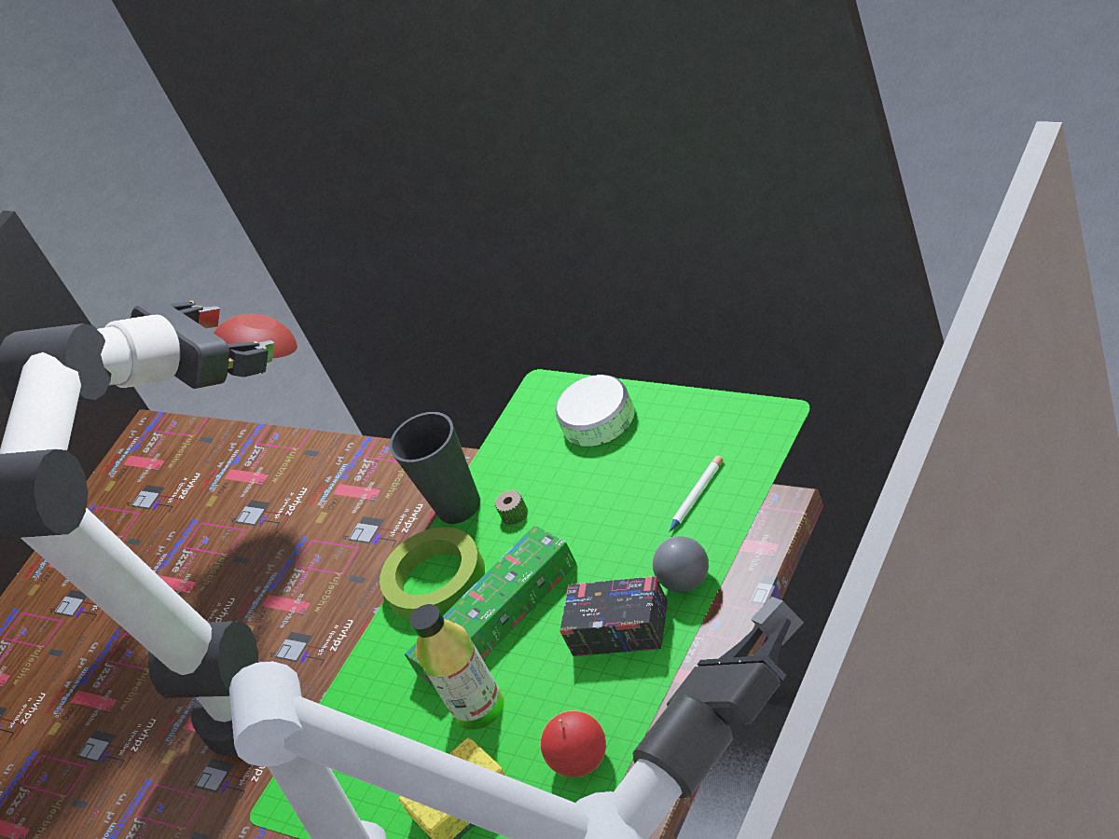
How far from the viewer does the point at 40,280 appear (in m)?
2.206

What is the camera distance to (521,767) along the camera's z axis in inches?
69.23

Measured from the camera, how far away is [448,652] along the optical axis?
5.707 feet

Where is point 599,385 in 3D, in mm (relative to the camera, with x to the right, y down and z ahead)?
(44, -38, 2054)

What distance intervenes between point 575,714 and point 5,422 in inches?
33.97

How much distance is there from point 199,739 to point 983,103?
245.6 cm

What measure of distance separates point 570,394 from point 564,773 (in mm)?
504

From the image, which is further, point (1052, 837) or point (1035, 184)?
point (1052, 837)

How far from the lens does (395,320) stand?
2.548 m

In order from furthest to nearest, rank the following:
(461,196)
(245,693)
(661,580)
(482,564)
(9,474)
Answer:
(461,196), (482,564), (661,580), (9,474), (245,693)

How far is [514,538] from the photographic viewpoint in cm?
198.0

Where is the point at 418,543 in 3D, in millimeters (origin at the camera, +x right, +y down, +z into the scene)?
(-153, 135, 1987)

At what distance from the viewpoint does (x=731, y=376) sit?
7.637 ft

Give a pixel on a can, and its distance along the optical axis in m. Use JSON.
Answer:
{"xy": [594, 410], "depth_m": 2.028}

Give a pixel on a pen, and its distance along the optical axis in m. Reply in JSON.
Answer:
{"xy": [696, 492], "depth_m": 1.926}

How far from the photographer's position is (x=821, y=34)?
185.8cm

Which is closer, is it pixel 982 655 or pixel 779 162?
pixel 982 655

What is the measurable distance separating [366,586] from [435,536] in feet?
0.319

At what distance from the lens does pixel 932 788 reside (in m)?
1.300
